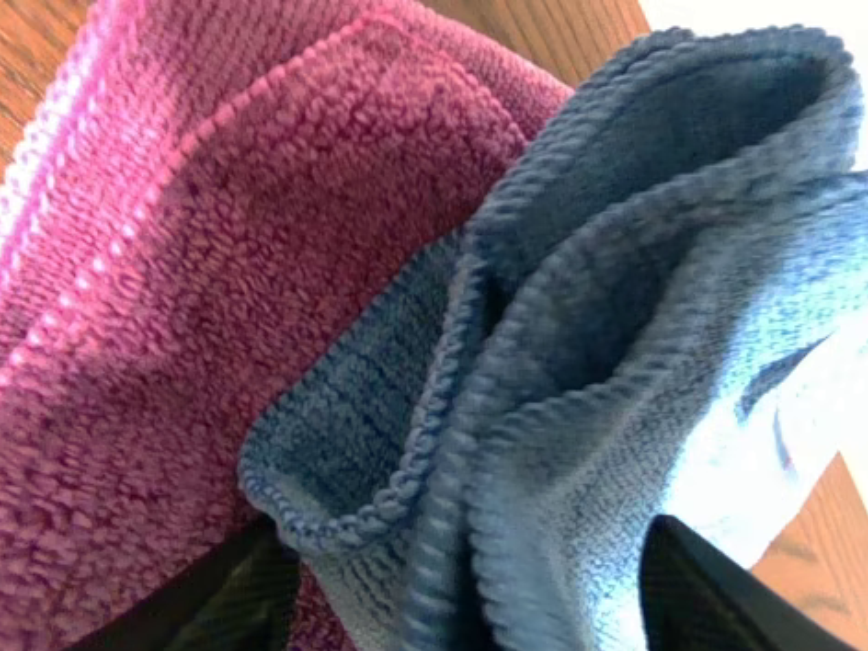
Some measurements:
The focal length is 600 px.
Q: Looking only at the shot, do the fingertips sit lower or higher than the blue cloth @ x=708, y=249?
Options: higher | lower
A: lower
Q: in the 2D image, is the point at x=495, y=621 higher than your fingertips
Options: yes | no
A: no
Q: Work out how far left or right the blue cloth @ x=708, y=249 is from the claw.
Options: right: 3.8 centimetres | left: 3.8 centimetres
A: right: 3.8 centimetres
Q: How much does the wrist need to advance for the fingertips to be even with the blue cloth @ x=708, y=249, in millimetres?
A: 15 millimetres
